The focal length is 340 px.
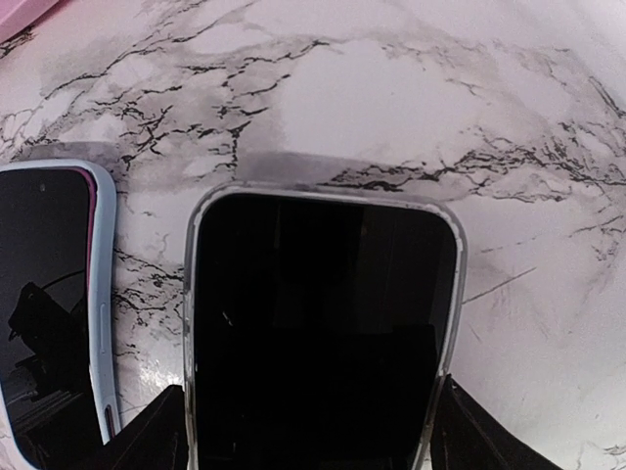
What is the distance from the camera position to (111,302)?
108 millimetres

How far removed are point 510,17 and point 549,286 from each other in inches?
3.87

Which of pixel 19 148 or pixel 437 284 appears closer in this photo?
pixel 437 284

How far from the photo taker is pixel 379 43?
9.7cm

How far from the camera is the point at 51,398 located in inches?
3.90

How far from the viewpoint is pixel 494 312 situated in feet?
0.31

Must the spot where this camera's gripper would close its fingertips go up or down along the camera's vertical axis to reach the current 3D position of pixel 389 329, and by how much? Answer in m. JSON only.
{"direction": "up", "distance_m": 0.026}

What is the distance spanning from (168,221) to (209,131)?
0.03 meters

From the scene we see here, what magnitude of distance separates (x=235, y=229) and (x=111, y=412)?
89mm

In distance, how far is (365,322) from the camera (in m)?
0.09

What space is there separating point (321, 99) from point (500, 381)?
11.1 centimetres

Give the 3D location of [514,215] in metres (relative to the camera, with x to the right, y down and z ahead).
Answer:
(0.067, -0.005, 0.093)

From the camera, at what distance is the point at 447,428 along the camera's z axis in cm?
7.7

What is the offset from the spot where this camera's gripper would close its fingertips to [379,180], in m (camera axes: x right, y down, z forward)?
(0.021, -0.067, 0.004)

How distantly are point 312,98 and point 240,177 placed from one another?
33mm

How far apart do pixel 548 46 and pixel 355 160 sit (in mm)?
91

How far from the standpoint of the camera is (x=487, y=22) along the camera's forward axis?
93 mm

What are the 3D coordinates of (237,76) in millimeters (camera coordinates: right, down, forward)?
(-22, -51, 102)

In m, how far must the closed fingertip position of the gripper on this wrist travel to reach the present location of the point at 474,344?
0.06

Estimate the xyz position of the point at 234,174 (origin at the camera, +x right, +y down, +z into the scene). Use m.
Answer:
(-0.022, -0.018, 0.102)

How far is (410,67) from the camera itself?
9.6cm

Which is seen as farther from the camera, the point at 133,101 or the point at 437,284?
the point at 133,101

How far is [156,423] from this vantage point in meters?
0.07

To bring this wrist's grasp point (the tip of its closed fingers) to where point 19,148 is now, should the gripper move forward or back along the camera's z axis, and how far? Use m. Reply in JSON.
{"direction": "forward", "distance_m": 0.020}
